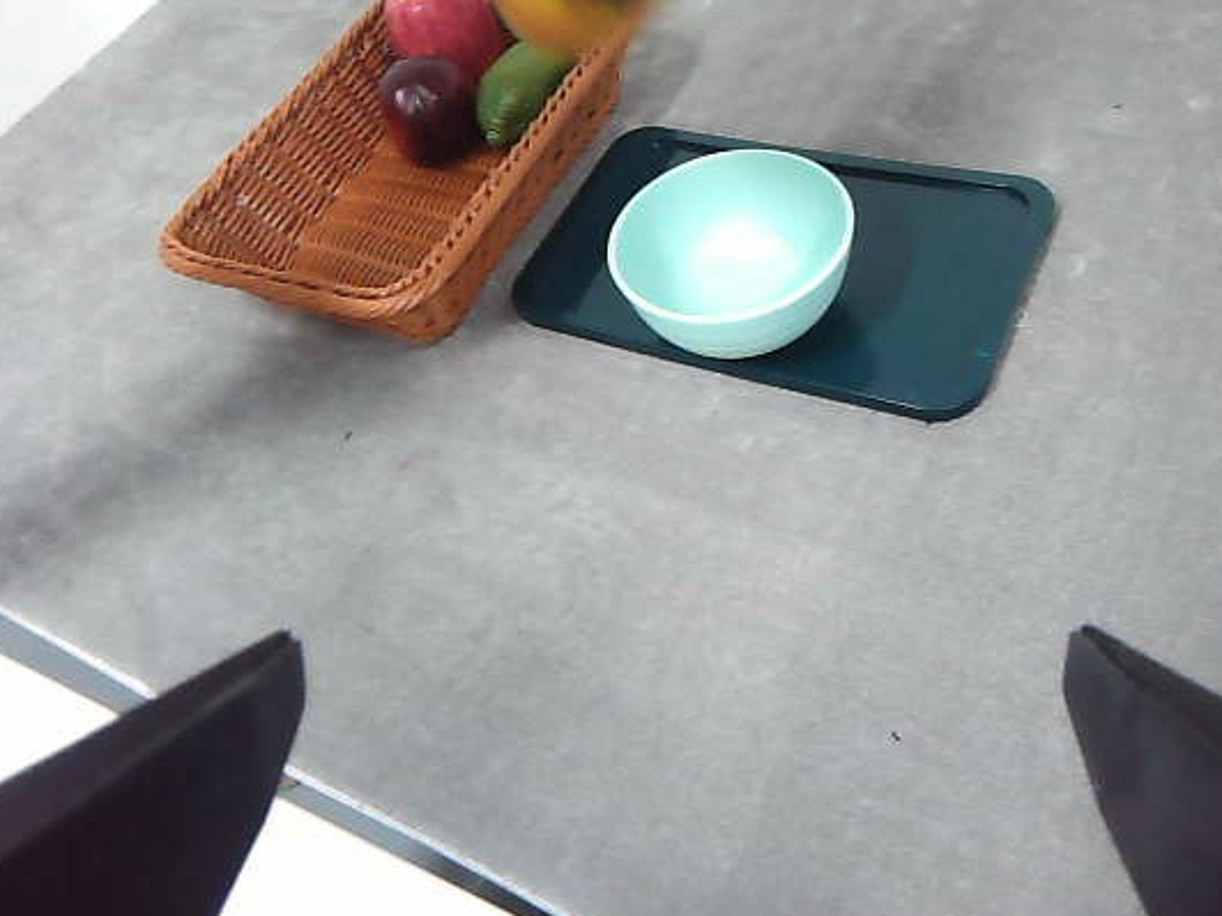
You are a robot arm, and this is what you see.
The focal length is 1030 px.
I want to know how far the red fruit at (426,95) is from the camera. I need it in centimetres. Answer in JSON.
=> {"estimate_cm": 62.1}
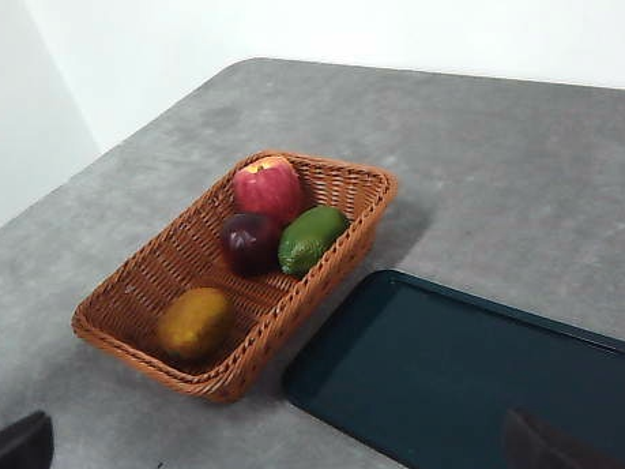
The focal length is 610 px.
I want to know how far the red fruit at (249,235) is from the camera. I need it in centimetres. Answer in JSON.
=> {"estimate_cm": 57.1}
